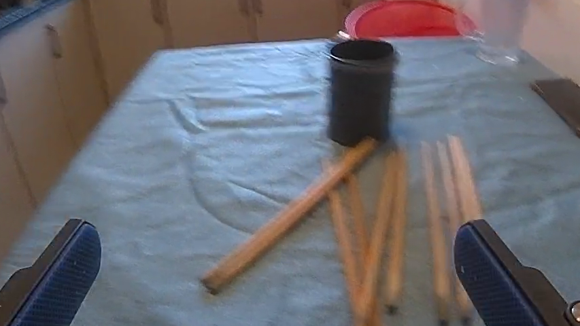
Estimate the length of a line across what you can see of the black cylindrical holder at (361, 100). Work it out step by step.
True span ≈ 6.9 cm
Edge pixels: (328, 92), (392, 94)
Apparent span = √((392 − 328)² + (94 − 92)²) = 64 px
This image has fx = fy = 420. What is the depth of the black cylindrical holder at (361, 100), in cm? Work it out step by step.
Depth = focal length × true span / apparent span = 420 × 6.9 / 64 = 45.3 cm
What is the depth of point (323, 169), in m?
0.421
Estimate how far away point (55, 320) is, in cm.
7.7
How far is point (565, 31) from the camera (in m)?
0.696
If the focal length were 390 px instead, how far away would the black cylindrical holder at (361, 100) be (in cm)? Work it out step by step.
Depth = focal length × true span / apparent span = 390 × 6.9 / 64 = 42.0 cm
